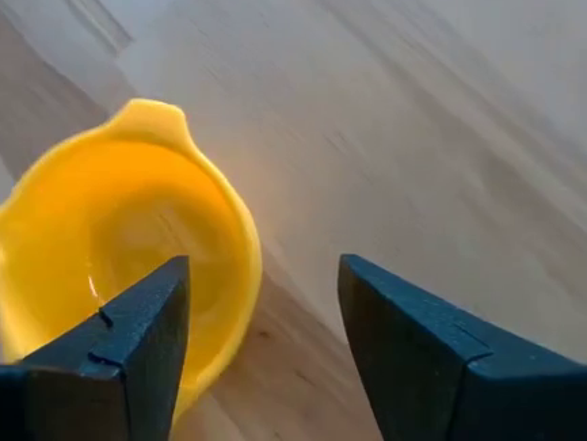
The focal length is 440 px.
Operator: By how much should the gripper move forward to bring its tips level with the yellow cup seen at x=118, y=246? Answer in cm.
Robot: 3.8 centimetres.
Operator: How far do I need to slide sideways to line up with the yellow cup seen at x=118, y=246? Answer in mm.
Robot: Left: 48 millimetres.
